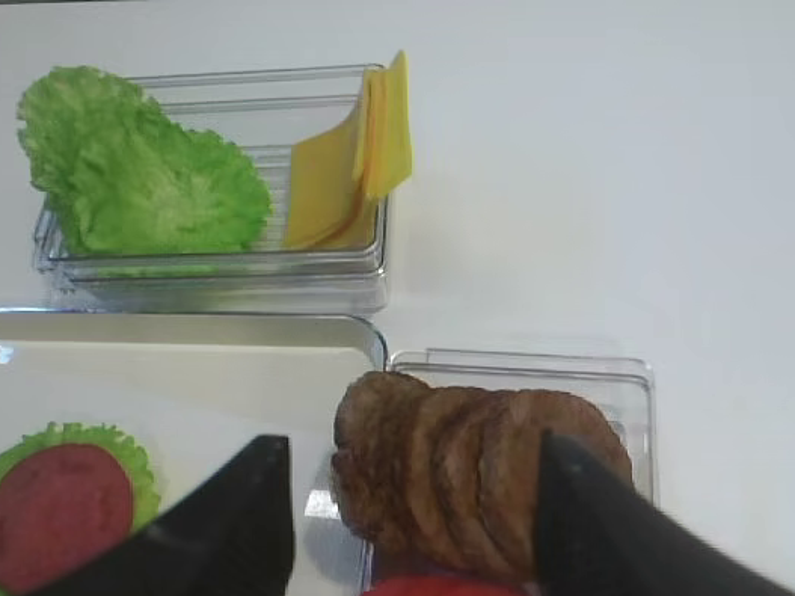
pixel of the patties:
(465, 476)
